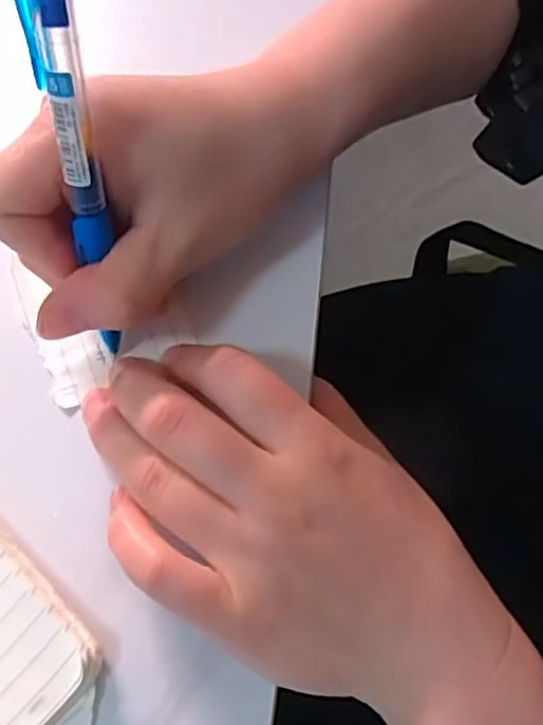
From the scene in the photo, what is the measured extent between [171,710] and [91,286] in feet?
0.437

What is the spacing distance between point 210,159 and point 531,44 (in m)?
0.150

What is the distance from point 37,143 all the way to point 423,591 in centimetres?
17.0

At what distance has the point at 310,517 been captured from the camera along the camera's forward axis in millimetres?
189

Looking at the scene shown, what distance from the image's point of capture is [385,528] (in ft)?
0.643

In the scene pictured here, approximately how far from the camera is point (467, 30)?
249 millimetres

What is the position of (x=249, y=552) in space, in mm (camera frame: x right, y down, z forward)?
(-7, 55, 186)

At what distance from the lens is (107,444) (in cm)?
20.6

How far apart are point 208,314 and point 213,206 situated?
0.150 feet

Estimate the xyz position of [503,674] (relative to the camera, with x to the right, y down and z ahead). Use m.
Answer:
(0.069, 0.094, 0.195)

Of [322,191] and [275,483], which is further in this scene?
[322,191]

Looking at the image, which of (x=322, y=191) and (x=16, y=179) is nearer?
(x=16, y=179)

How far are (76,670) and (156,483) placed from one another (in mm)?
62

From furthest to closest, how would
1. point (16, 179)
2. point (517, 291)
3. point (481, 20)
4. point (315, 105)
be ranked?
point (517, 291) > point (481, 20) > point (315, 105) > point (16, 179)

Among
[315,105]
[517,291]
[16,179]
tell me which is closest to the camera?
[16,179]

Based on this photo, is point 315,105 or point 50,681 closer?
point 50,681

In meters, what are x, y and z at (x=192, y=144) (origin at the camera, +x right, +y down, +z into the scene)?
(-0.024, -0.064, 0.198)

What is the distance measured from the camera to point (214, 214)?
0.691 ft

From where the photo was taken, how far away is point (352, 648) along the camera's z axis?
0.191 metres

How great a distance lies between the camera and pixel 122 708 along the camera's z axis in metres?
0.197

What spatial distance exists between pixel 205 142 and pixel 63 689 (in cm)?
17.0

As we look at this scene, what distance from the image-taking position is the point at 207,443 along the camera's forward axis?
189 mm

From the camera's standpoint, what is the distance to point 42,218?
0.192 m
